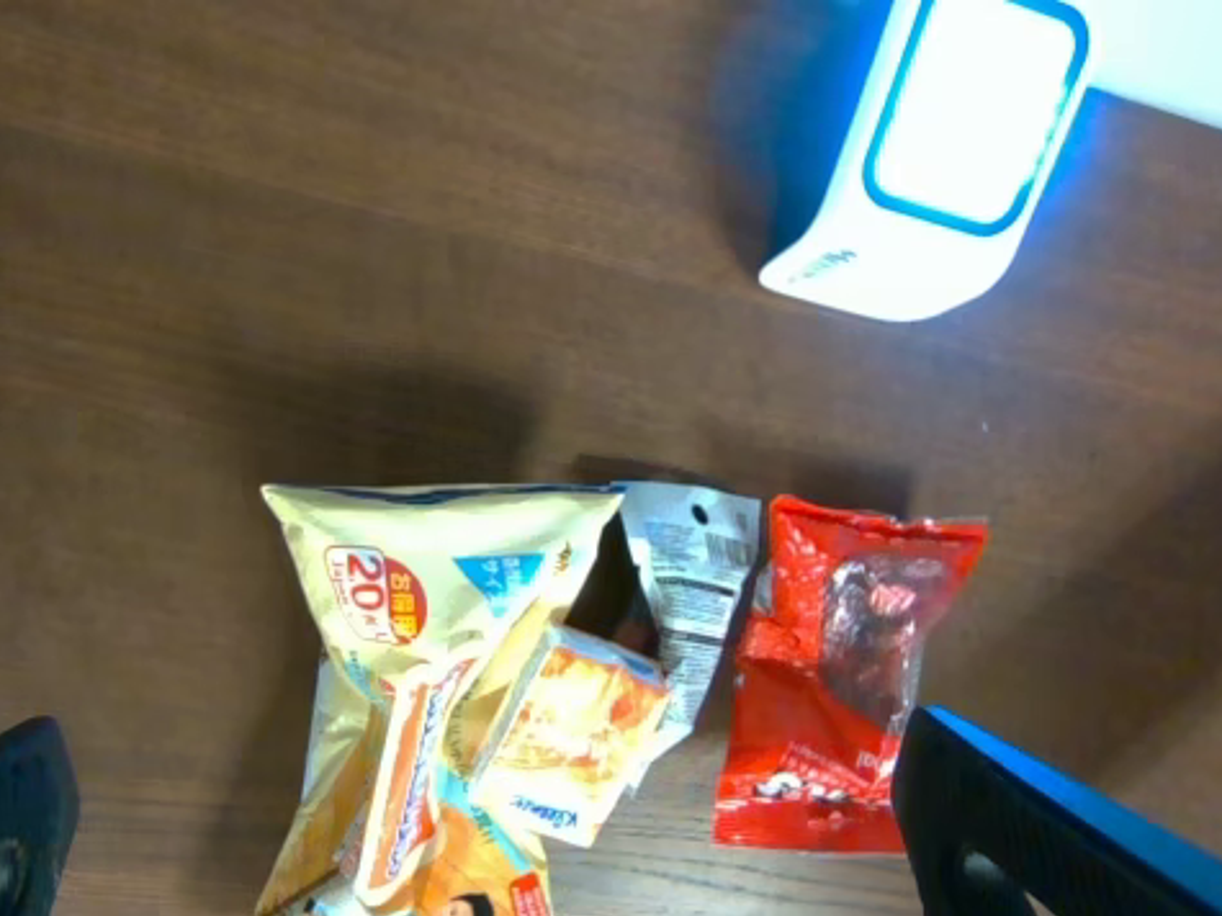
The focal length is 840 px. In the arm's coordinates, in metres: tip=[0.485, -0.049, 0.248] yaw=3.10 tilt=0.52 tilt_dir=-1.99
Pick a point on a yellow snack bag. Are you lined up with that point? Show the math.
Yellow snack bag: at (441, 569)
Spot straight below the gripper: (369, 580)
Gap right in the picture: about 0.024 m
Gap up in the picture: about 0.002 m
Picture right, in the arm's axes = (cos(yaw), sin(yaw)) = (cos(3.10), sin(3.10)) = (-0.999, 0.042)
Picture up, in the arm's axes = (-sin(yaw), cos(yaw)) = (-0.042, -0.999)
Move = gap right * picture right + gap up * picture up = 0.024 * (-0.999, 0.042) + 0.002 * (-0.042, -0.999) = (-0.024, -0.001) m
Goal = tip + move = (0.485, -0.049) + (-0.024, -0.001) = (0.461, -0.050) m
Length of the move = sqrt((-0.024)^2 + (-0.001)^2) = 0.024 m
Lined up (within 0.02 m)? 0.024 >= 0.02, so no
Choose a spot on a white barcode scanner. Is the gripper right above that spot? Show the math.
White barcode scanner: at (978, 78)
Spot straight below the gripper: (369, 580)
Gap right in the picture: about 0.227 m
Gap up in the picture: about 0.189 m
Picture right, in the arm's axes = (cos(yaw), sin(yaw)) = (cos(3.10), sin(3.10)) = (-0.999, 0.042)
Picture up, in the arm's axes = (-sin(yaw), cos(yaw)) = (-0.042, -0.999)
Move = gap right * picture right + gap up * picture up = 0.227 * (-0.999, 0.042) + 0.189 * (-0.042, -0.999) = (-0.235, -0.179) m
Goal = tip + move = (0.485, -0.049) + (-0.235, -0.179) = (0.250, -0.228) m
Length of the move = sqrt((-0.235)^2 + (-0.179)^2) = 0.295 m
Lined up (within 0.02 m)? 0.295 >= 0.02, so no
